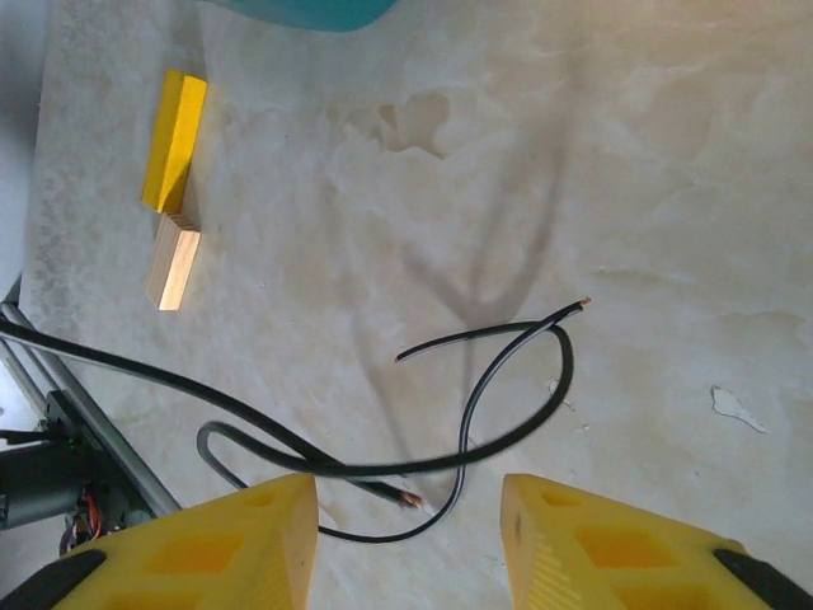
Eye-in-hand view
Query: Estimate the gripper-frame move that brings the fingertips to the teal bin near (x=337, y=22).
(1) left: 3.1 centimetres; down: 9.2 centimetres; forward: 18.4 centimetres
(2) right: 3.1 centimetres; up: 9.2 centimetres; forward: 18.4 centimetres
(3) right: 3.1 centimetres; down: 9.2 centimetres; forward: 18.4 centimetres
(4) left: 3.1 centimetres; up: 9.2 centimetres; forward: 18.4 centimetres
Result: (4) left: 3.1 centimetres; up: 9.2 centimetres; forward: 18.4 centimetres
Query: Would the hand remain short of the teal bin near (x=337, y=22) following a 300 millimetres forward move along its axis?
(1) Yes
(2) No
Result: (2) No
